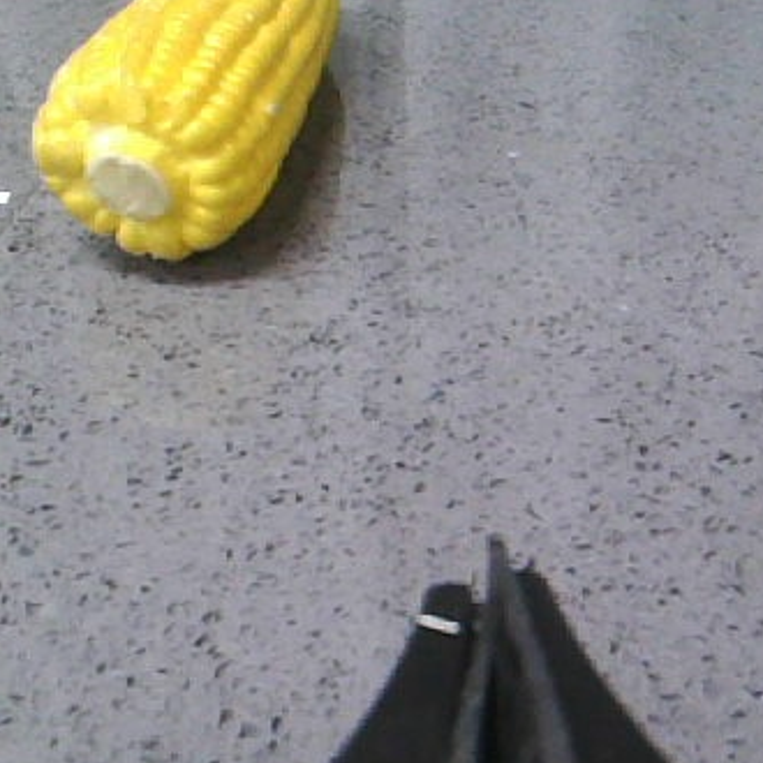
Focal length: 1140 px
Do you know how far the fingertips are from the corn? Give it in cm. Roughly is fine. Tell me briefly.
Answer: 16 cm in a straight line.
